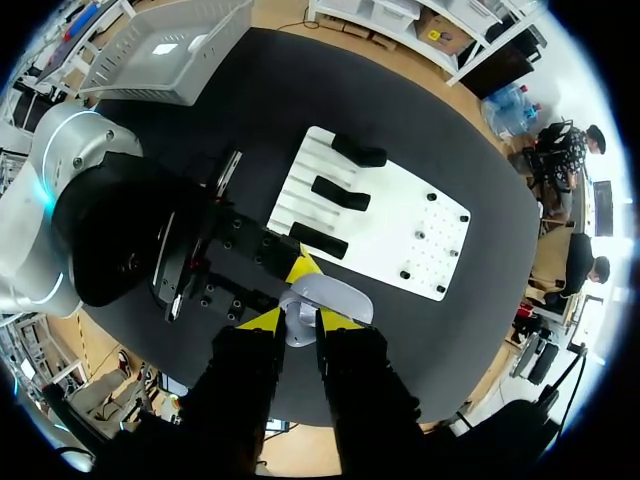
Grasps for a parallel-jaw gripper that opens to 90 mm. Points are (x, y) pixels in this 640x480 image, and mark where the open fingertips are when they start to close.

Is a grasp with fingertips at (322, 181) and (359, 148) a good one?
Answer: No

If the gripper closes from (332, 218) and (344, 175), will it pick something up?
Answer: Yes

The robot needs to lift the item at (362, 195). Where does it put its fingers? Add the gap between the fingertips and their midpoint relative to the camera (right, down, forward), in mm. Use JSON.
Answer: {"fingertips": [[330, 211], [342, 180]], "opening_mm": 42, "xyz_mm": [35, -46, 254]}

